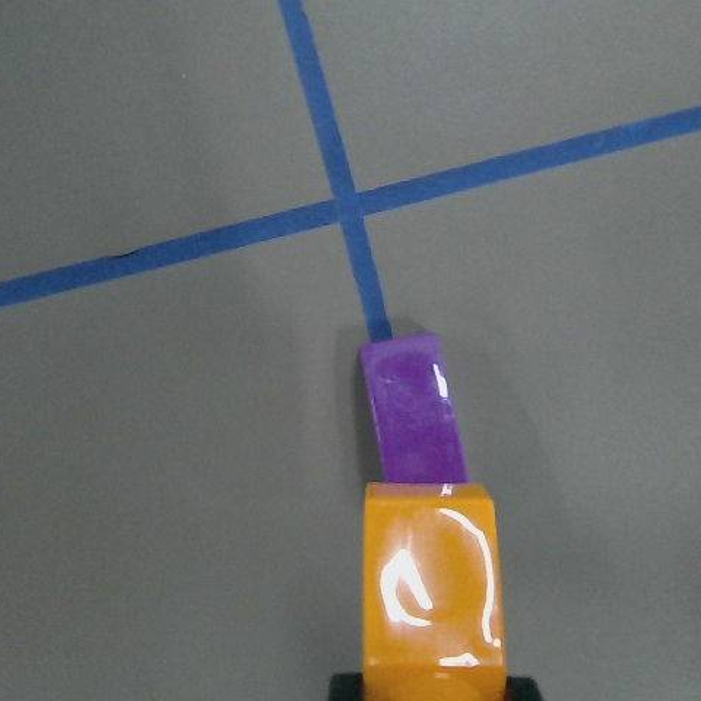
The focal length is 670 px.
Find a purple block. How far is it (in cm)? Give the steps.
Position in the image: (403, 371)
Edges: (373, 421), (452, 405)
Apparent size = √((452 - 373)² + (421 - 405)²) = 81 px
True size ≈ 3.1 cm
Depth = focal length · true size / apparent size = 670 · 3.1 / 81 = 25.6 cm
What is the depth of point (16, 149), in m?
0.279
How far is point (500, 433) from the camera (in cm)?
29.1
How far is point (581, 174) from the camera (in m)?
0.285
